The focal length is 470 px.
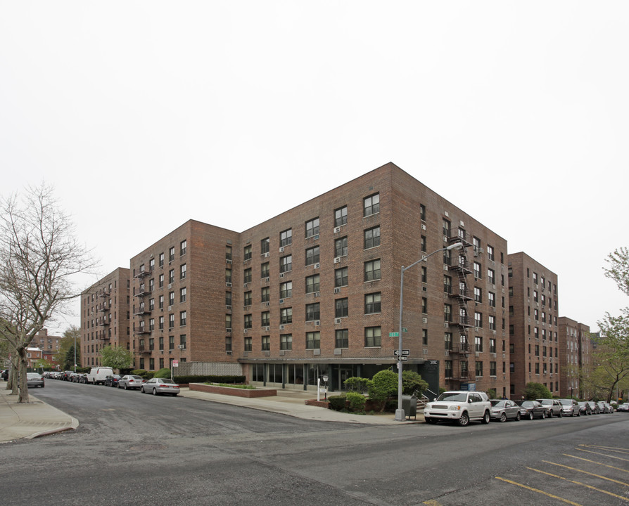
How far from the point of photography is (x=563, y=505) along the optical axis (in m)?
7.91

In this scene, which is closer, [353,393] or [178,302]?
[353,393]

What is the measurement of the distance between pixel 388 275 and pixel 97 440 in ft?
79.5

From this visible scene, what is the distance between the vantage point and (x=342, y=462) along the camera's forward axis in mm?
11016

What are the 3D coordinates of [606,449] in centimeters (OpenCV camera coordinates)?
(961, 648, 1538)

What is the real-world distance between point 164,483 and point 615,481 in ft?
30.6

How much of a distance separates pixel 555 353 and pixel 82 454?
2851 inches

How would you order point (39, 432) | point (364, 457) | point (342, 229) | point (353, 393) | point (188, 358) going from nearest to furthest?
1. point (364, 457)
2. point (39, 432)
3. point (353, 393)
4. point (342, 229)
5. point (188, 358)

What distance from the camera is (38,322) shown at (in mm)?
26109

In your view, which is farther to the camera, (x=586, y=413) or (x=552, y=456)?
(x=586, y=413)

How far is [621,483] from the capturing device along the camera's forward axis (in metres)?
9.88

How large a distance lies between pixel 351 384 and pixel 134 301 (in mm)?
45428

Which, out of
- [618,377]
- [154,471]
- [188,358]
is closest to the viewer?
[154,471]

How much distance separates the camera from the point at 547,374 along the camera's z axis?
65500mm

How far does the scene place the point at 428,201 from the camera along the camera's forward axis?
40250 mm

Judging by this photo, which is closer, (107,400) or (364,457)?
(364,457)

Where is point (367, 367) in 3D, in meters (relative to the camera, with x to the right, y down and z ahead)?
(4.18, 8.99, 36.72)

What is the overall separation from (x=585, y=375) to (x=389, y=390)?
204 ft

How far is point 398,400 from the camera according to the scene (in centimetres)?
2381

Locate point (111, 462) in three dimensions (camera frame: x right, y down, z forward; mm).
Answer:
(-4547, 4704, 10461)

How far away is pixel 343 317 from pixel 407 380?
37.7 feet

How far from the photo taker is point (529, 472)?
10.6 m

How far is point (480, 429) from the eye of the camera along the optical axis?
2086 centimetres
